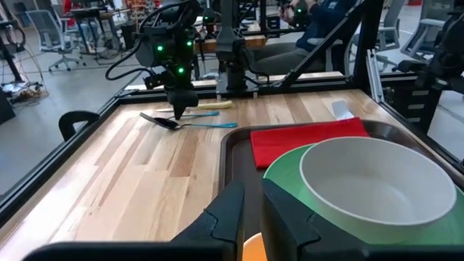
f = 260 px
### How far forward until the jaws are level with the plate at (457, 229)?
16.1 centimeters

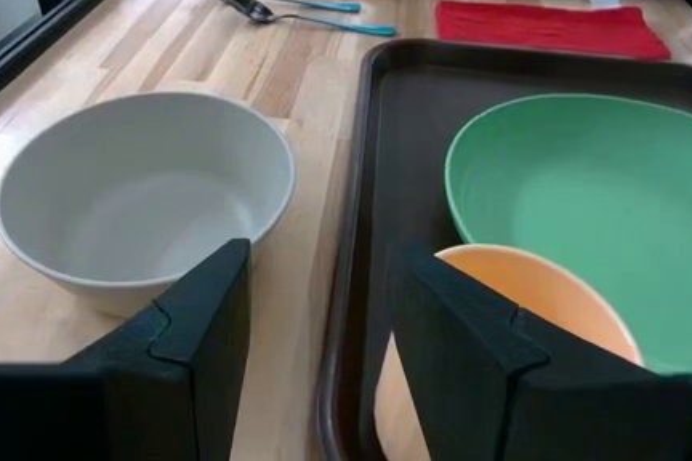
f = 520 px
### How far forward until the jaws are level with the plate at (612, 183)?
26.6 centimeters

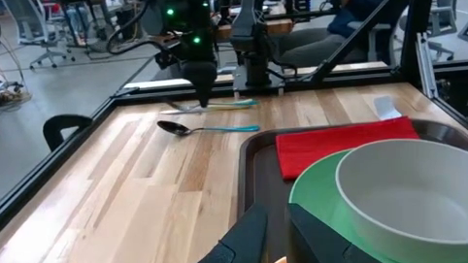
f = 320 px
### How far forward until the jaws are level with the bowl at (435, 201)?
24.5 centimeters

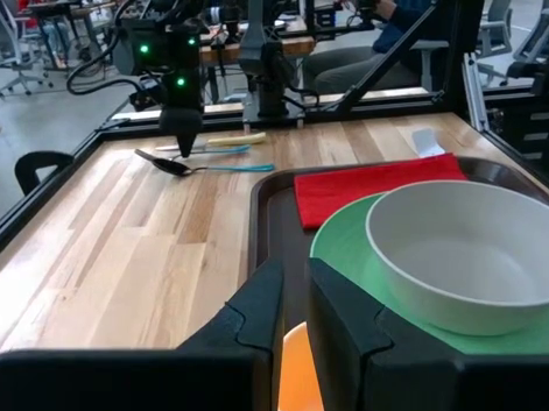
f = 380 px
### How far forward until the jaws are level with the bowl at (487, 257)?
24.1 centimeters

